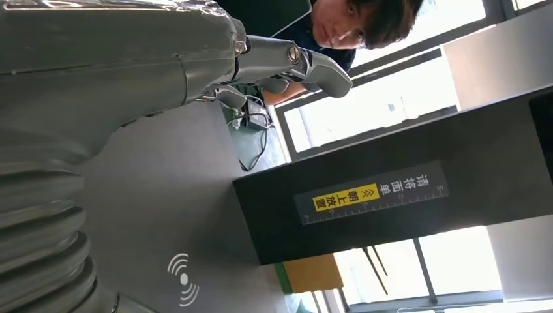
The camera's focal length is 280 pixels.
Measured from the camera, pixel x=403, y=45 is 8 ft away.
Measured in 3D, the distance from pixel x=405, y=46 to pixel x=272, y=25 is 8 ft.
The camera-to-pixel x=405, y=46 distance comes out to 8 ft.
